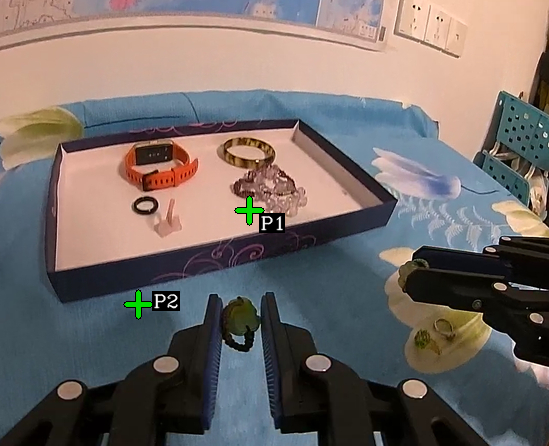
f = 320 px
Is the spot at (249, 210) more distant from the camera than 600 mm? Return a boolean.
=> false
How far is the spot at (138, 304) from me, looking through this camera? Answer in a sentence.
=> Relative to the camera, the spot at (138, 304) sits at a depth of 187 mm.
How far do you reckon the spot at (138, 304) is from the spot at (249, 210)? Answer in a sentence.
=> In the real scene, the spot at (138, 304) and the spot at (249, 210) are separated by 133 mm, point to point.
